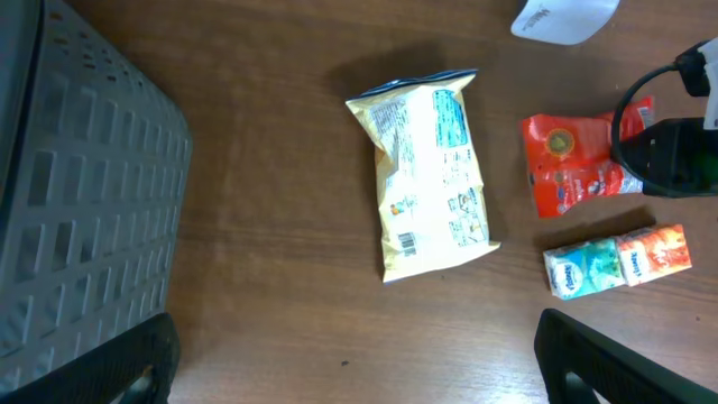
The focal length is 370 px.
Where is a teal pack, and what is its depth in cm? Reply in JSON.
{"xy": [585, 264], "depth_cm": 39.7}
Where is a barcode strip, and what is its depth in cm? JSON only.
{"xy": [407, 240], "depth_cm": 38.7}
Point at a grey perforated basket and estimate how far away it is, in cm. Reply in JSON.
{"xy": [95, 147], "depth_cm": 21.4}
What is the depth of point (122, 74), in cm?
24.1
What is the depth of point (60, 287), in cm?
20.1
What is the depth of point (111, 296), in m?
0.263
